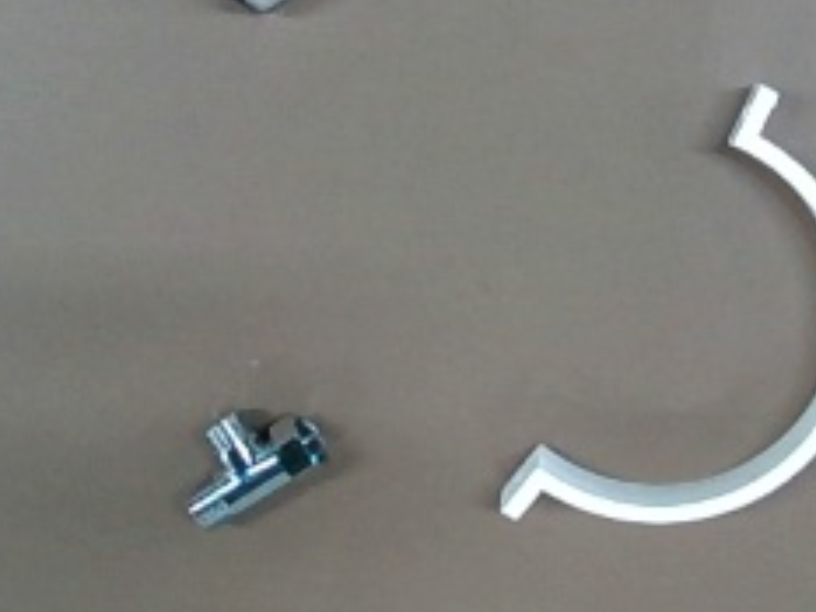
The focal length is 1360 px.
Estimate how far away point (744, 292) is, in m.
0.54
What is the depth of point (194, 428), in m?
0.56
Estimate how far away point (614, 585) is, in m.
0.55
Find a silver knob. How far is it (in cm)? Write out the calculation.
Position in the image: (257, 463)
Edges: (222, 418), (270, 495)
Span in pixels = √((270 - 222)² + (495 - 418)²) = 91 px
Physical span ≈ 3.6 cm
Distance = focal length × physical span / span in pixels = 1360 × 3.6 / 91 = 53.8 cm
